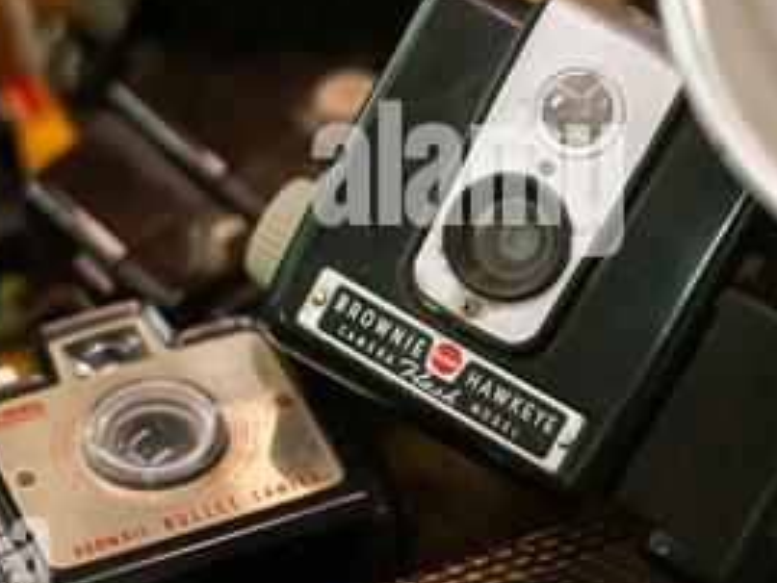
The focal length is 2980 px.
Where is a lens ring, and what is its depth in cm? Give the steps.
Location: (154, 434)
Endpoints: (82, 445), (226, 425)
Span in the image = √((226 − 82)² + (445 − 425)²) = 145 px
True span ≈ 3.3 cm
Depth = focal length × true span ÷ span in the image = 2980 × 3.3 ÷ 145 = 67.8 cm
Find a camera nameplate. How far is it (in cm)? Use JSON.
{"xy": [177, 512], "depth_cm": 66.1}
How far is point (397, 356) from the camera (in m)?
0.664
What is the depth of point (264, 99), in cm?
80.7
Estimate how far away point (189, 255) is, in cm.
76.0
